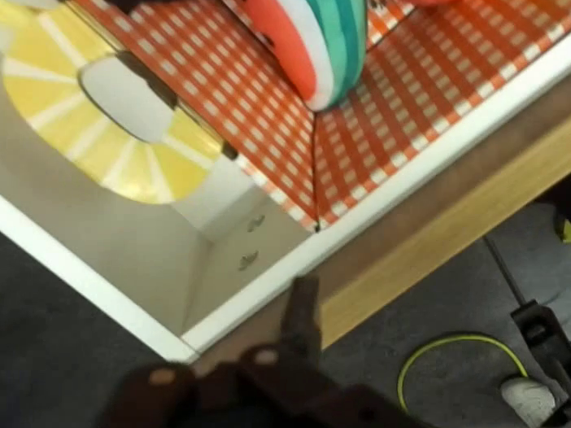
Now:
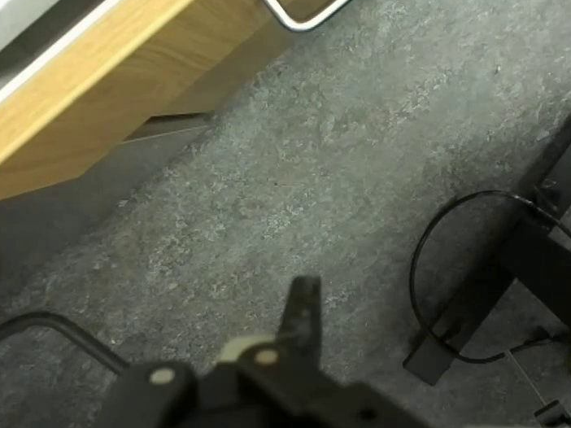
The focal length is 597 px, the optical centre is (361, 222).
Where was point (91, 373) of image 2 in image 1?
hidden
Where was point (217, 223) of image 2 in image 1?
hidden
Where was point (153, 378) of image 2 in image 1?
on the gripper
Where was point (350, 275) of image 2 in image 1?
hidden
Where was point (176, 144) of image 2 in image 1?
hidden
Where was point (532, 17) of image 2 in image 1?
out of view
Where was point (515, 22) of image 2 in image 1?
out of view
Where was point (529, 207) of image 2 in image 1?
hidden
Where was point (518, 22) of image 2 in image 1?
out of view
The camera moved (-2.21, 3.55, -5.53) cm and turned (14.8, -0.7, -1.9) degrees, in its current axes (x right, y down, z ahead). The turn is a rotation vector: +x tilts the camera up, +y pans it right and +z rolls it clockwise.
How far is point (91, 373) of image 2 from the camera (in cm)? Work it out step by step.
Same point in image 1: hidden, so can't triangulate
Depth by eye ≈ 116.8 cm
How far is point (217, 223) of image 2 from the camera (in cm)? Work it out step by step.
Same point in image 1: hidden, so can't triangulate
Depth by eye ≈ 111.1 cm
